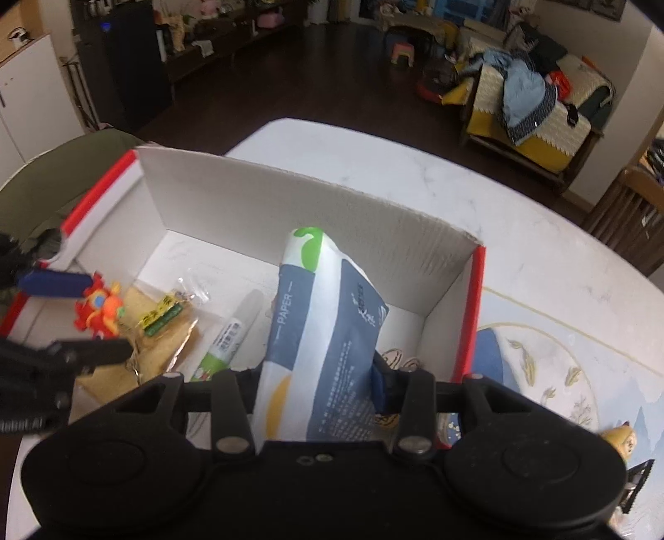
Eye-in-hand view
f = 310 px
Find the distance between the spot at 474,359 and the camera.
9.8 inches
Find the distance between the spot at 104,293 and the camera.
6.3 inches
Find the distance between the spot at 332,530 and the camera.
1.4 inches
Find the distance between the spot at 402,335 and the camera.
10.1 inches
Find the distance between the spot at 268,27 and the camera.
95.7 inches
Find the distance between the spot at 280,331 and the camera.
4.2 inches
